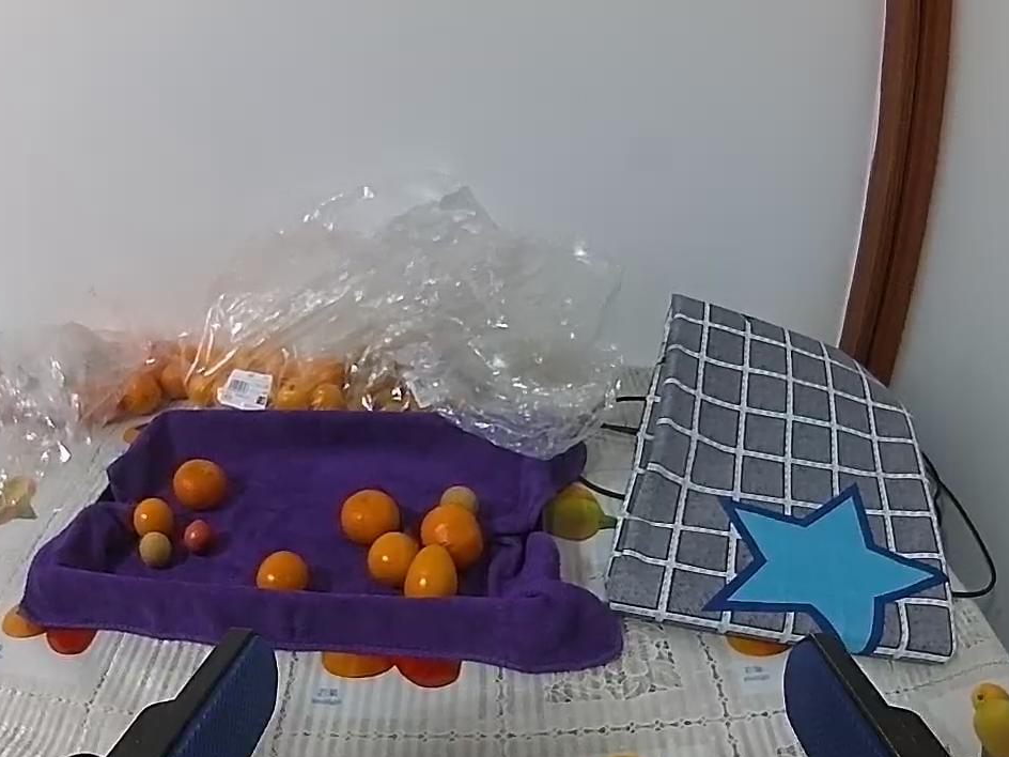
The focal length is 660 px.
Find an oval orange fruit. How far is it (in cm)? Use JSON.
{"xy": [450, 525], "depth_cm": 40.9}
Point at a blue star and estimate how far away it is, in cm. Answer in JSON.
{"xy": [818, 564], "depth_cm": 40.8}
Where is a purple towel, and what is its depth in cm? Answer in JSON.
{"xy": [295, 466], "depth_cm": 51.2}
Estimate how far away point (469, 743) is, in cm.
32.1
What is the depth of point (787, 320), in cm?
70.1
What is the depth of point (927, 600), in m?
0.37
